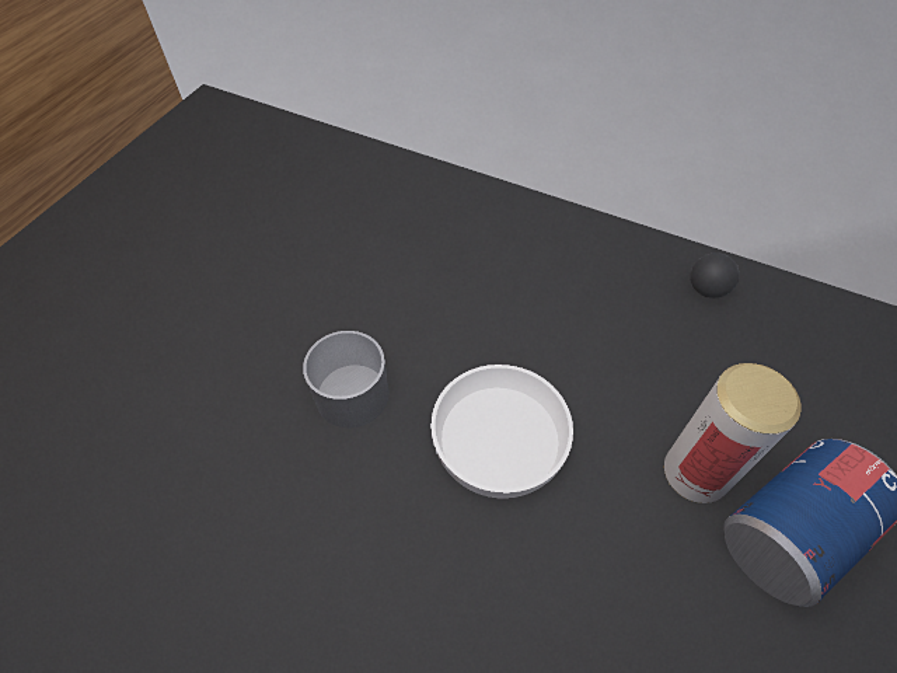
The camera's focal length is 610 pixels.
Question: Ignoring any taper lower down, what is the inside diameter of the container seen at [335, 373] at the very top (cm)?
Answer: 6 centimeters.

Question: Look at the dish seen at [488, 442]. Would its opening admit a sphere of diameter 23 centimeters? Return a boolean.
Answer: False

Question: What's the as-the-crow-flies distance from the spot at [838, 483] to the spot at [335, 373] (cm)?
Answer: 41 centimeters.

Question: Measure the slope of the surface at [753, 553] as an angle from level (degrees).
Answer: 90°.

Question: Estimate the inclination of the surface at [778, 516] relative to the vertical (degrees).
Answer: 62°.

